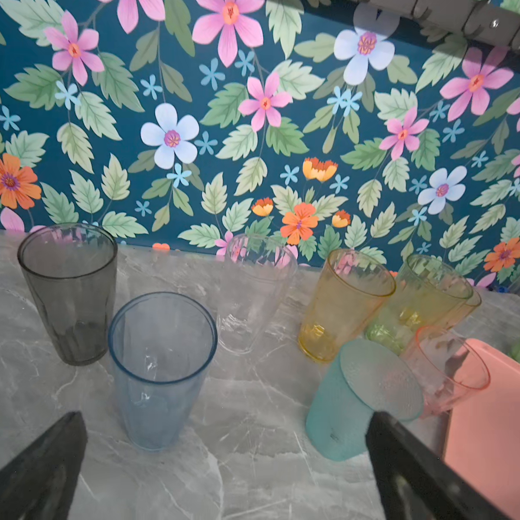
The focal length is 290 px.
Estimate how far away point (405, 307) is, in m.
0.391
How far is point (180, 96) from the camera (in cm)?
42.0
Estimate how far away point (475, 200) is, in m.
0.563
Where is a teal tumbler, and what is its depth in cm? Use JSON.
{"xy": [368, 383], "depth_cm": 26.2}
